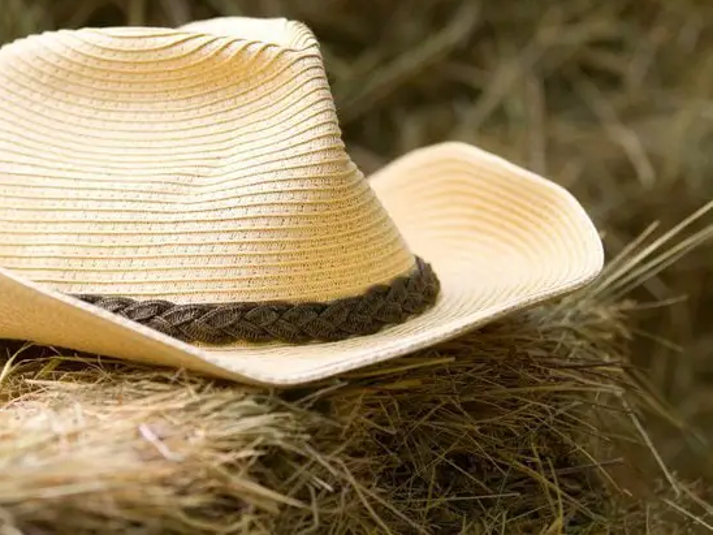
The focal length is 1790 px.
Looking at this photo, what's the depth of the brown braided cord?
0.725 m
